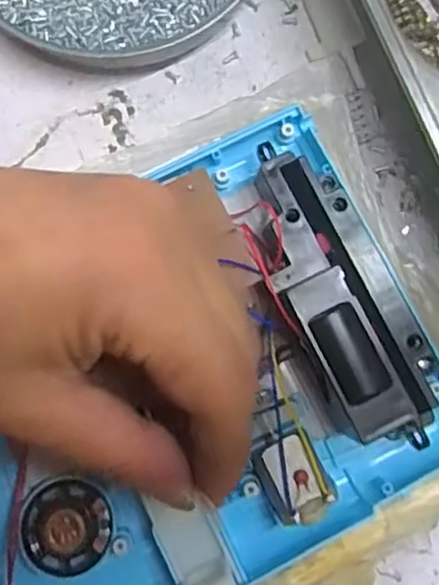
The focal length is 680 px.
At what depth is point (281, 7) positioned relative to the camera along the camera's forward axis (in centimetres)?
28.1

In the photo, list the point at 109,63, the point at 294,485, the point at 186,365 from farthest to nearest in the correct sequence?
the point at 109,63
the point at 294,485
the point at 186,365

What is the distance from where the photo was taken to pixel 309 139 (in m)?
0.24

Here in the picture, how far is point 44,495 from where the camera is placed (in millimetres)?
230

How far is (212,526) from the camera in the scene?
0.748 feet

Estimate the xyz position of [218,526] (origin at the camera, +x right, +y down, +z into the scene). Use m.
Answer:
(0.000, 0.074, 0.228)

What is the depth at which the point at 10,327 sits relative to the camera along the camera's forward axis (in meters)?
0.16

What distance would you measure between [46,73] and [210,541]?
0.19 meters

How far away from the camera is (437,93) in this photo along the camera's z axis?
0.24 metres

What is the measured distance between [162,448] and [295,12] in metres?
0.19

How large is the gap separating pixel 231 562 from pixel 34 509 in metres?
0.07

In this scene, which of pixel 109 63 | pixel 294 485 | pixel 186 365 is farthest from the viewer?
pixel 109 63

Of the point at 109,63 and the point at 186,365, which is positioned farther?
the point at 109,63

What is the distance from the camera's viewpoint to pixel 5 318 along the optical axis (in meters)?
0.16

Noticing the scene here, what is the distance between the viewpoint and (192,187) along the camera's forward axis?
23.6cm

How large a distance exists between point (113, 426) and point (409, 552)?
0.14 meters

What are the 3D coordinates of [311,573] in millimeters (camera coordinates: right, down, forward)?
(29, 88, 227)

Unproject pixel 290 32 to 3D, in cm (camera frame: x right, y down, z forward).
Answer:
(3.1, -11.2, 28.0)

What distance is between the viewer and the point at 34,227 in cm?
15.9

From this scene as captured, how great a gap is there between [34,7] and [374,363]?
0.20 meters

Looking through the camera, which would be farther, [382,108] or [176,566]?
[382,108]

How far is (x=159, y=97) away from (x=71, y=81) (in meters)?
0.04
